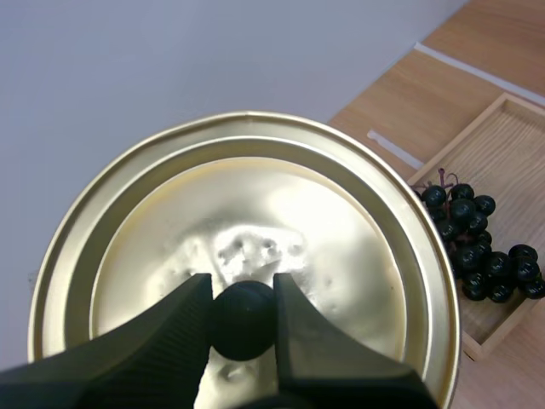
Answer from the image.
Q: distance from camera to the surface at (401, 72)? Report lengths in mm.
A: The depth is 468 mm.
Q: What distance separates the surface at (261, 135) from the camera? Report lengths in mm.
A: Approximately 147 mm.
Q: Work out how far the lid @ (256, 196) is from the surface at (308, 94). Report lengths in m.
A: They're about 0.280 m apart.
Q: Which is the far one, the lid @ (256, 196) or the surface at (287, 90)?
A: That's the surface at (287, 90).
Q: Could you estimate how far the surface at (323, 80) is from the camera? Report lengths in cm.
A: Depth: 39.9 cm.
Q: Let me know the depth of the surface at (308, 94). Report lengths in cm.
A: The camera is 39.8 cm from the surface at (308, 94).
